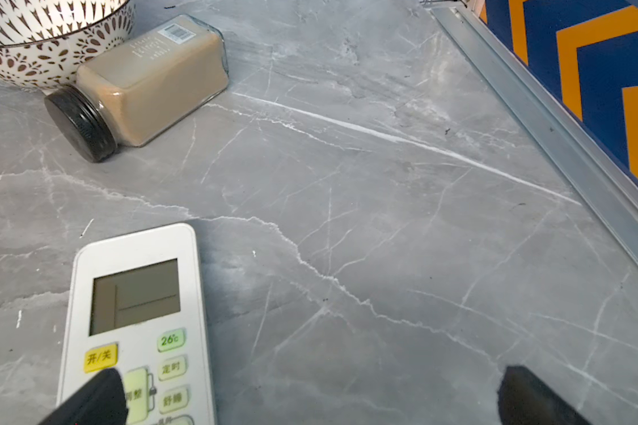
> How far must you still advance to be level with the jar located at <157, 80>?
approx. 16.3 cm
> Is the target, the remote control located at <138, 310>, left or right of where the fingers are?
left
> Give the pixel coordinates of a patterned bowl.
<15, 66>
